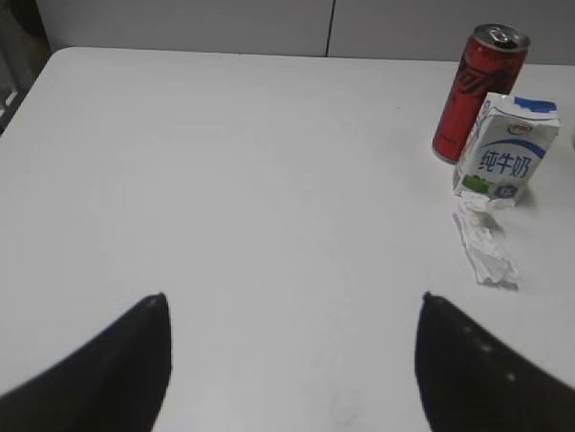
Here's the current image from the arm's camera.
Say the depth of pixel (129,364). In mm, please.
Approximately 93 mm.
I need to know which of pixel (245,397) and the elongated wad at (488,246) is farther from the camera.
The elongated wad at (488,246).
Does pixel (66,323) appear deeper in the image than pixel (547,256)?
Nope.
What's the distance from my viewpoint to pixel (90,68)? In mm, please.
Approximately 644 mm.
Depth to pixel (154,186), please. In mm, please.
Approximately 487 mm.
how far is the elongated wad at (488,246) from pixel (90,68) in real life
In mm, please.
Approximately 552 mm.
